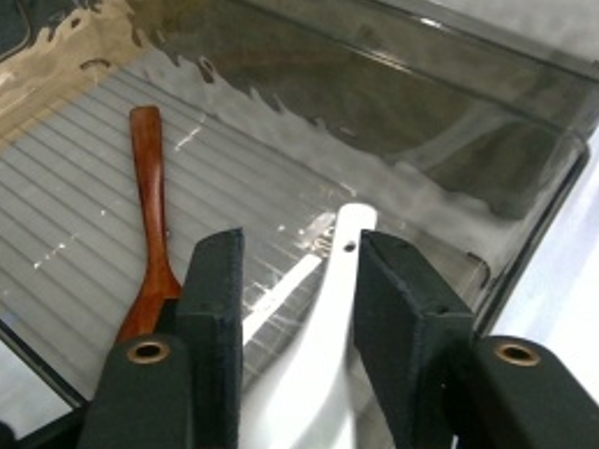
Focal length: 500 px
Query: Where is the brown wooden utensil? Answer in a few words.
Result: In the clear container
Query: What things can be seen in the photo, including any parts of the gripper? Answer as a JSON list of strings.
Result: ["brown wooden utensil", "white utensil with a hole in its handle", "clear container", "black gripper fingers"]
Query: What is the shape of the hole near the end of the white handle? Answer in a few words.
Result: Small and round
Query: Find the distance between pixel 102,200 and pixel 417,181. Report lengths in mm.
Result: 145 millimetres.
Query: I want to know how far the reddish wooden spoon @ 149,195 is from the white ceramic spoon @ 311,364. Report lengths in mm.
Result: 112 millimetres.
